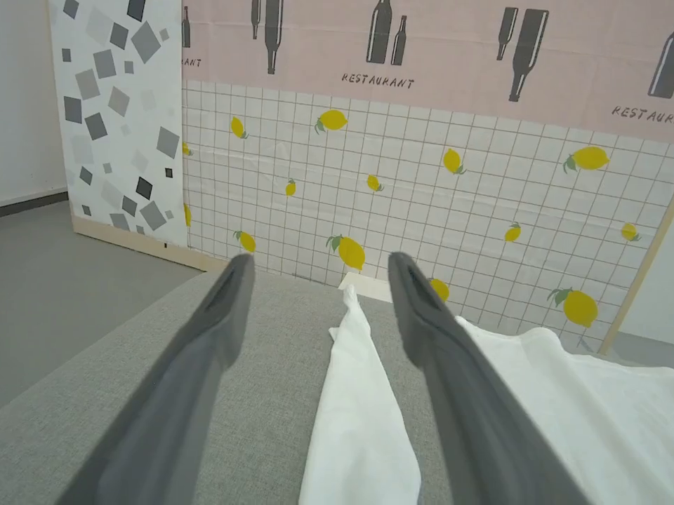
Estimate the camera's range to the point at pixel (632, 420).

Roughly 33.6 centimetres

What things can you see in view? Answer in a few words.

Gripper fingers, white cloth, grey surface, patterned panels

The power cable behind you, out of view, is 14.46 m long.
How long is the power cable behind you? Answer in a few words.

14.46 m

What distance separates the grey table at pixel (267, 393) from point (113, 126)?

Roughly 118.5 centimetres

Along the viewing direction, how far away is the grey table at pixel (267, 393)?

Roughly 29.9 centimetres

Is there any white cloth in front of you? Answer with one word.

Yes

What distance is point (441, 167) from the camera at?

Roughly 88.3 centimetres

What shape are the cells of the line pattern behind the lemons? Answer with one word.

Square

